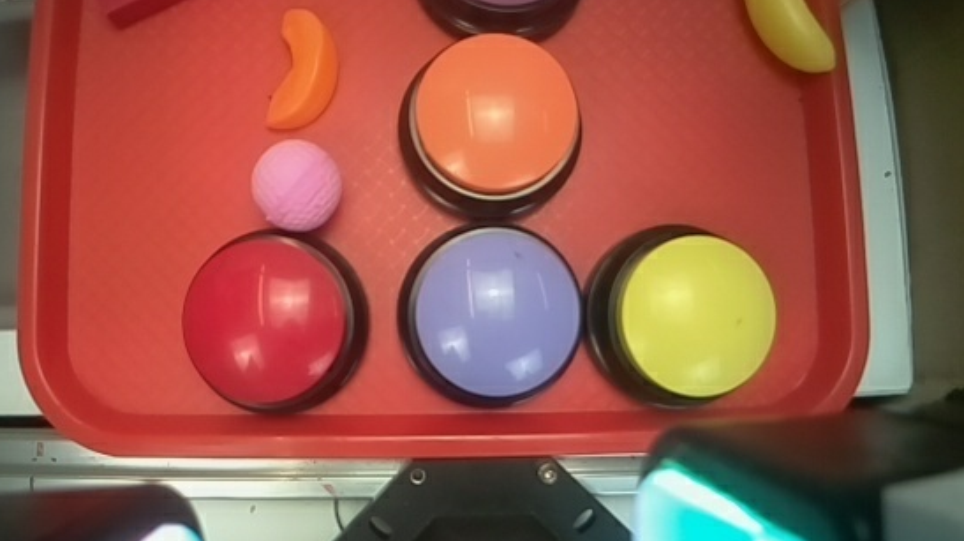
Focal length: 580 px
the orange button at (492, 99) how wide
[cm] No need to be exact. Tell me briefly.

About 7 centimeters across.

Please report the distance between the lens and the red tray at (732, 143). [cm] No need to be exact. Tell me briefly.

Its depth is about 29 centimeters.

